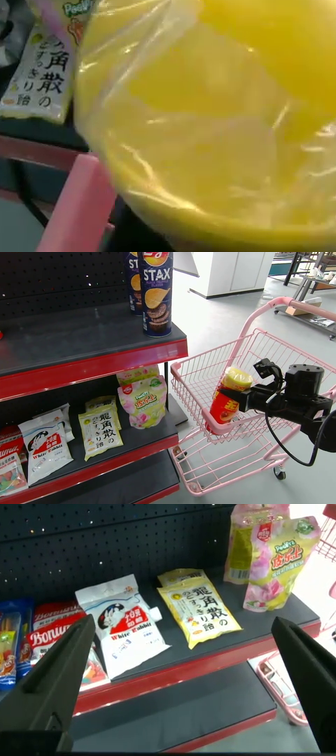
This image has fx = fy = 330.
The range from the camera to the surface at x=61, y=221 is 16 centimetres.
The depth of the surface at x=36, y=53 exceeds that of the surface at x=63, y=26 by 17 centimetres.
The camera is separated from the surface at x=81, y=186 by 16 centimetres.
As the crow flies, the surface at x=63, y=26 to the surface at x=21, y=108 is 19 centimetres.
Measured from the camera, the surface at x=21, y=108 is 51 centimetres away.
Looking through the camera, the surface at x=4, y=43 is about 59 centimetres away.
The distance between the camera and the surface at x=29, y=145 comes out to 50 centimetres.
